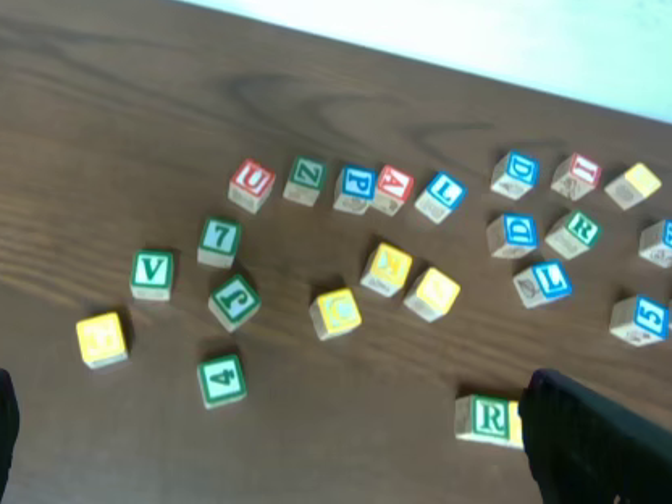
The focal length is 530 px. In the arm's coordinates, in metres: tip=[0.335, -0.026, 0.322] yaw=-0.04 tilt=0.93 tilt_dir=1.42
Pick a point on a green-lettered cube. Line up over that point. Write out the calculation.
Green-lettered cube: pixel (220, 373)
Spot straight below the gripper: (192, 458)
Gap right in the picture: about 0.016 m
Gap up in the picture: about 0.056 m
Picture right, in the arm's axes = (cos(yaw), sin(yaw)) = (cos(-0.04), sin(-0.04)) = (0.999, -0.040)
Picture up, in the arm's axes = (-sin(yaw), cos(yaw)) = (0.040, 0.999)
Move = gap right * picture right + gap up * picture up = 0.016 * (0.999, -0.040) + 0.056 * (0.040, 0.999) = (0.018, 0.055) m
Target = tip + move = (0.335, -0.026) + (0.018, 0.055) = (0.353, 0.029) m
Distance to move = sqrt(0.018^2 + 0.055^2) = 0.058 m
Lined up before moving (within 0.02 m)? 0.058 >= 0.02, so no
